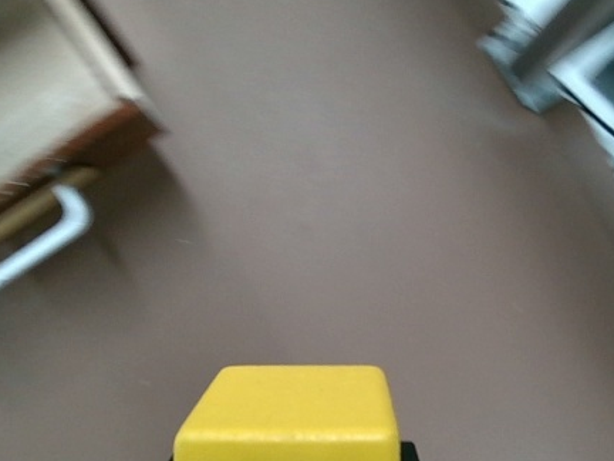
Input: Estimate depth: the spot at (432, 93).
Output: about 570 mm
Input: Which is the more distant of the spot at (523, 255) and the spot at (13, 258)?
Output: the spot at (523, 255)
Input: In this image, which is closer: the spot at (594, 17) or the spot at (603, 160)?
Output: the spot at (594, 17)
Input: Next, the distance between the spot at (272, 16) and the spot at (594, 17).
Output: about 305 mm
